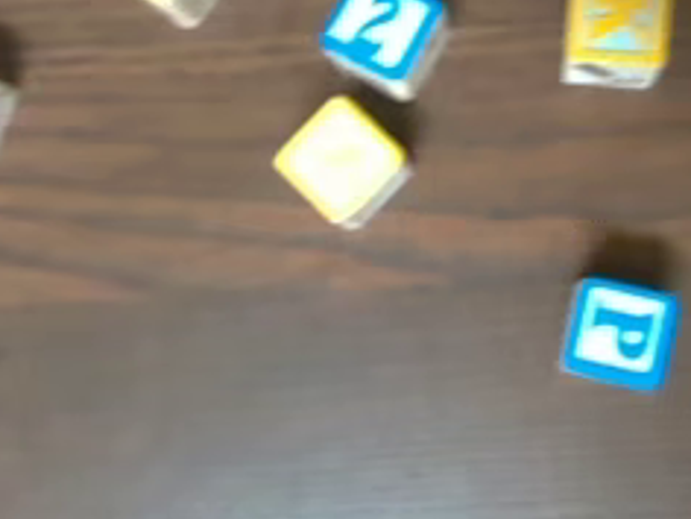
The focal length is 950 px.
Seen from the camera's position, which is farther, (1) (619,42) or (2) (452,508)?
(2) (452,508)

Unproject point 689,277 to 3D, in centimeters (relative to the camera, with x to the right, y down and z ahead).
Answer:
(11.7, 0.6, 31.2)

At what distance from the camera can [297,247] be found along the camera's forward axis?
0.34m

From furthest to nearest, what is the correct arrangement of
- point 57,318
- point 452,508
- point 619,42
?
1. point 57,318
2. point 452,508
3. point 619,42

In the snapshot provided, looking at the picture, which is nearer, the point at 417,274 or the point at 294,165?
the point at 294,165

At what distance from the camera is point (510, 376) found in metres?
0.32

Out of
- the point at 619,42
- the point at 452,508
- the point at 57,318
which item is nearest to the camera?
the point at 619,42

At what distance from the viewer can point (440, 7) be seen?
302mm

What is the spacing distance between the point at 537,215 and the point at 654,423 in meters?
0.08

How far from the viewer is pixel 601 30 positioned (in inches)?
11.52

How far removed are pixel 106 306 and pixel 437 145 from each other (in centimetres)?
13.0

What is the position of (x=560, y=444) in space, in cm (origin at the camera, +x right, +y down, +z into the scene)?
(7.4, 6.3, 31.7)

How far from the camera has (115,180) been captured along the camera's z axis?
0.35 metres

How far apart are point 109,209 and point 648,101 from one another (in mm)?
193

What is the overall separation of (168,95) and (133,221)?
0.05 meters

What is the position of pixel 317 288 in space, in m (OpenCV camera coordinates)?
(-0.009, 0.010, 0.334)

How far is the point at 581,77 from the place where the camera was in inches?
12.42

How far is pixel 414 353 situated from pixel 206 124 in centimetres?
10.9

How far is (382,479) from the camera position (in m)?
0.33

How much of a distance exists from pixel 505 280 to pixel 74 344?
0.15m

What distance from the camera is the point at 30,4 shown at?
35.9 cm

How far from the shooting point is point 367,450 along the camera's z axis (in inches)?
12.90
